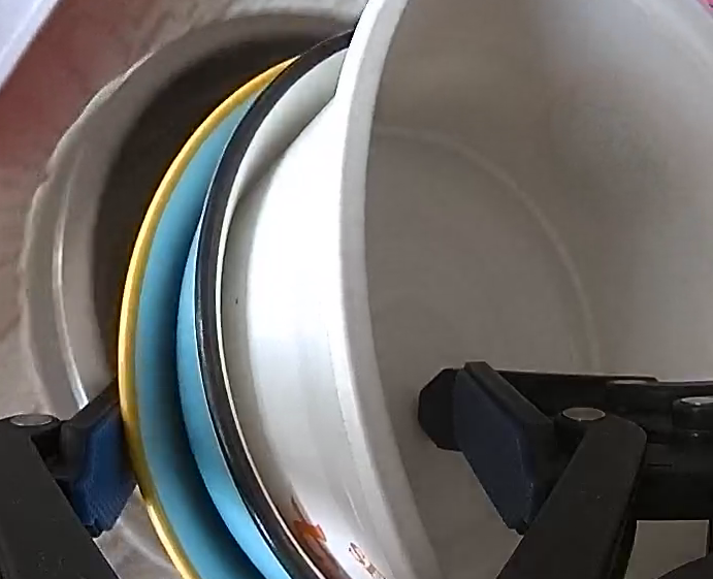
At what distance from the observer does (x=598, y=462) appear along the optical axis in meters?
0.09

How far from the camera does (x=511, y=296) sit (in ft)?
0.58

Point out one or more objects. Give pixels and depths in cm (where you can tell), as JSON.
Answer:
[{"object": "black-rimmed printed bowl", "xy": [242, 257]}, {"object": "white bowl", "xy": [594, 173], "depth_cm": 17.4}]

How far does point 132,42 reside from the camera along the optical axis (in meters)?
0.26

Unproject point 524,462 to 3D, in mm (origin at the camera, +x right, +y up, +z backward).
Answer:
(24, -25, -109)

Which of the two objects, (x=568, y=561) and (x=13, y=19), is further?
(x=13, y=19)

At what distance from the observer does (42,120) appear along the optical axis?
23.4 cm

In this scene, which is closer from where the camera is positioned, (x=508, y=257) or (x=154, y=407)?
(x=154, y=407)

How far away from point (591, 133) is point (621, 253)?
3.2 cm

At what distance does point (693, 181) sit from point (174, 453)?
12.8cm

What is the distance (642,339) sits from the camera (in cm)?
18.3

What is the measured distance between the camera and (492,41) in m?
0.14

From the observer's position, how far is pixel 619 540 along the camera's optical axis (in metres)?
0.07

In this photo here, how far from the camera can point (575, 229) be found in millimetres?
183

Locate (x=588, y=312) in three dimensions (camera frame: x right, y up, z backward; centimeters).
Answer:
(5.9, -0.7, -18.9)

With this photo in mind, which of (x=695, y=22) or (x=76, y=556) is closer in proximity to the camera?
(x=76, y=556)

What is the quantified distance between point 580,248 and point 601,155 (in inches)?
0.99

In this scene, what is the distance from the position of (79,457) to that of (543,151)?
12.2cm
